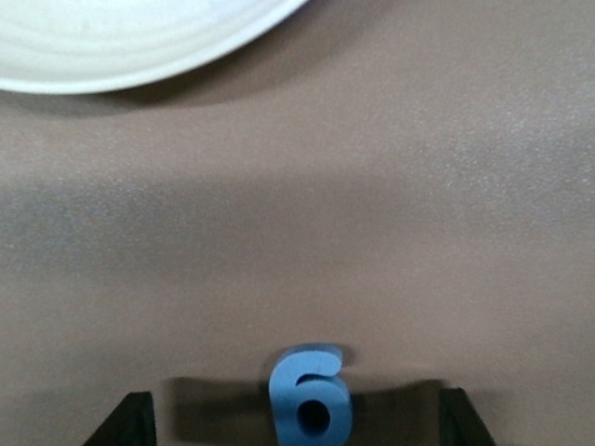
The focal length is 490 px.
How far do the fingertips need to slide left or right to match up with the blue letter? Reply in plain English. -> 0.005 m right, approximately.
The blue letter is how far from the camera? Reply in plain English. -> Somewhere near 0.150 m.
